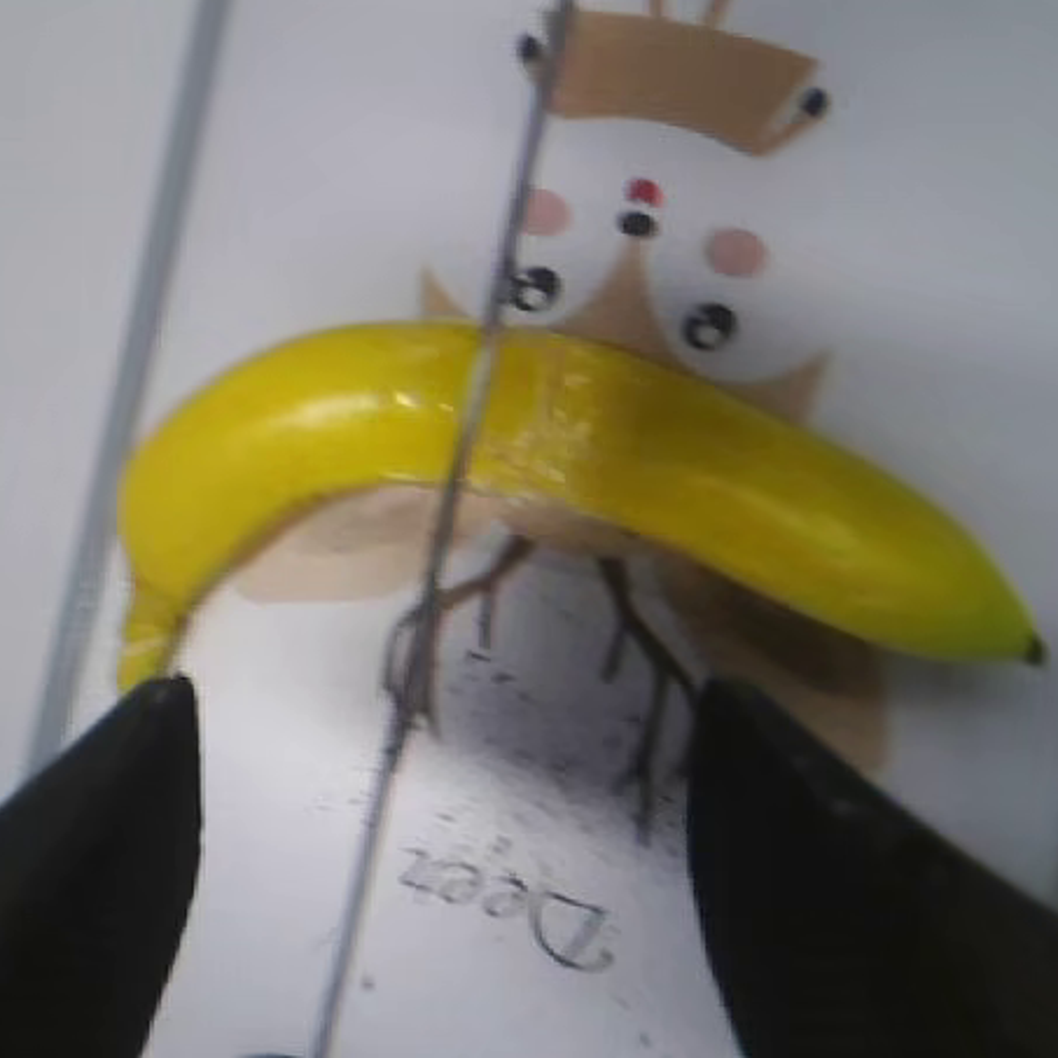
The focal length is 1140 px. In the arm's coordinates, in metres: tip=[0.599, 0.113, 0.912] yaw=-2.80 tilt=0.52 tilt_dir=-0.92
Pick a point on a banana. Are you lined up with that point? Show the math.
Banana: pixel (652, 463)
Going straight down, the gripper lands at: (540, 693)
Offset right in the image ≈ 0.025 m
Offset up in the image ≈ 0.045 m
Image right, in the arm's axes = (cos(yaw), sin(yaw)) = (cos(-2.80), sin(-2.80)) = (-0.942, -0.335)
Image up, in the arm's axes = (-sin(yaw), cos(yaw)) = (0.335, -0.942)
Move = offset right * image right + offset up * image up = 0.025 * (-0.942, -0.335) + 0.045 * (0.335, -0.942) = (-0.008, -0.051) m
Target = tip + move = (0.599, 0.113) + (-0.008, -0.051) = (0.591, 0.062) m
Distance to move = sqrt((-0.008)^2 + (-0.051)^2) = 0.052 m
Lined up (within 0.02 m)? 0.052 >= 0.02, so no
